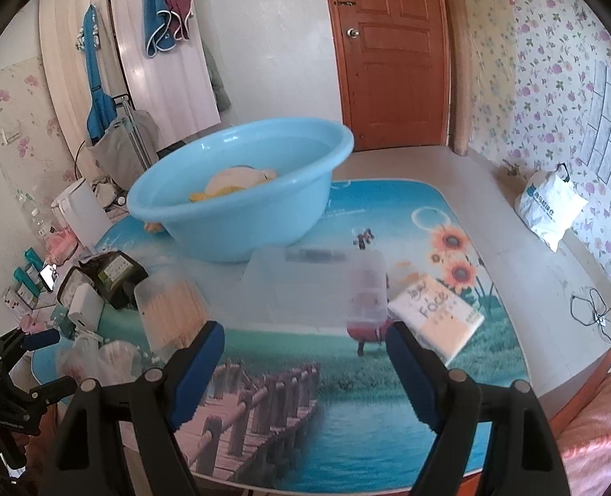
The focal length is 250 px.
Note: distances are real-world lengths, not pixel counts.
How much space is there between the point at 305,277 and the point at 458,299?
0.352 feet

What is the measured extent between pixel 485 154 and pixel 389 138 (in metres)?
0.677

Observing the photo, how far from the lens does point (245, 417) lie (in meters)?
0.125

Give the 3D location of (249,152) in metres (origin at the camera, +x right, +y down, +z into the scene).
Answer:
(-0.073, -0.126, 0.311)

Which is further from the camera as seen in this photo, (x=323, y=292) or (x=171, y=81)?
(x=171, y=81)

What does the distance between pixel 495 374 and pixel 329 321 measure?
126mm

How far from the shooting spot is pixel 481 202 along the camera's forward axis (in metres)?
1.032

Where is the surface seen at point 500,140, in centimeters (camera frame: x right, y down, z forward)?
(117.0, -66.3, 107.4)

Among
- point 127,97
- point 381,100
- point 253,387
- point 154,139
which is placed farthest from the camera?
point 381,100

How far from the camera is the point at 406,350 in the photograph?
0.084 metres

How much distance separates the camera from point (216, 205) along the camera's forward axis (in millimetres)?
144

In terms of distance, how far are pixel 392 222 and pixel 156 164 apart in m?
0.277

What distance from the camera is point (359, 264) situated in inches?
6.79

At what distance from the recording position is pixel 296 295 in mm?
168

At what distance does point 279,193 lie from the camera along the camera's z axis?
0.496 feet

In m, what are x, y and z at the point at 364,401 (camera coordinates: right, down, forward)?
(0.035, 0.090, 0.125)

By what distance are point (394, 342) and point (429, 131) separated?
1.838m

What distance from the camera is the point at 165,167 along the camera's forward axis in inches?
10.28

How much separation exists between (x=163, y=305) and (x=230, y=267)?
71mm

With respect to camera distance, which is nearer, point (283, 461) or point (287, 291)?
point (283, 461)

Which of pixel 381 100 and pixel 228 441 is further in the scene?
pixel 381 100

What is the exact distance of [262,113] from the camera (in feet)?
4.263

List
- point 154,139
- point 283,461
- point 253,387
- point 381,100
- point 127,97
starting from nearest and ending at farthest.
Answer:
point 283,461 → point 253,387 → point 127,97 → point 154,139 → point 381,100
